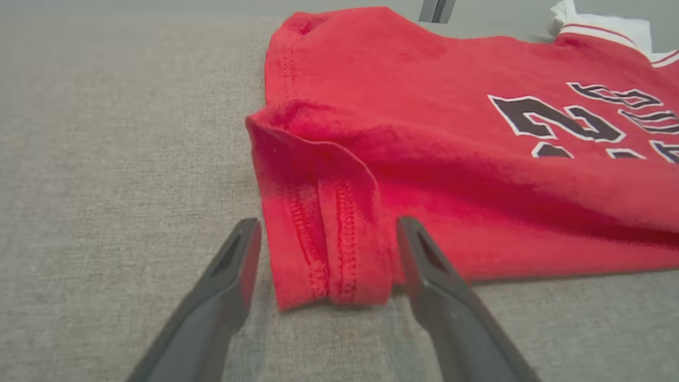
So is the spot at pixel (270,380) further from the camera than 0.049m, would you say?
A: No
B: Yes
B
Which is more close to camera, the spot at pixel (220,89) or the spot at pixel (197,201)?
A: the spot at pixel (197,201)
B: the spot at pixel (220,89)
A
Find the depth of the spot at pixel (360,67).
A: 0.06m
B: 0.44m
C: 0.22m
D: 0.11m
C
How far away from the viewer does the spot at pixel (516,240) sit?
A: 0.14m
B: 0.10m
A
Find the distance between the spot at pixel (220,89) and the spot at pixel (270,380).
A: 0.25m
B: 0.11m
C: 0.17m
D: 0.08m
C
